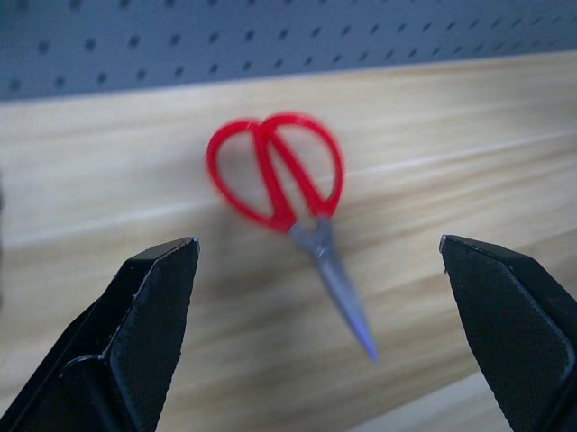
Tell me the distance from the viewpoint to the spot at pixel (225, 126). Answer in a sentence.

Seen from the camera, the spot at pixel (225, 126) lies at a depth of 0.23 meters.

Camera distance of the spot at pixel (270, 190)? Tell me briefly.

The spot at pixel (270, 190) sits 0.22 meters from the camera.

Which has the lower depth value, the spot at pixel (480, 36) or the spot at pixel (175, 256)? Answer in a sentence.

Of the spot at pixel (480, 36) and the spot at pixel (175, 256), the shallower in depth is the spot at pixel (175, 256).

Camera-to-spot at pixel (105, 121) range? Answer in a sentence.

The estimated depth of the spot at pixel (105, 121) from the camera is 0.23 meters.

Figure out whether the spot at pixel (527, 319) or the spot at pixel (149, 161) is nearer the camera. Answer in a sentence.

Between the spot at pixel (149, 161) and the spot at pixel (527, 319), the lens is nearest to the spot at pixel (527, 319).

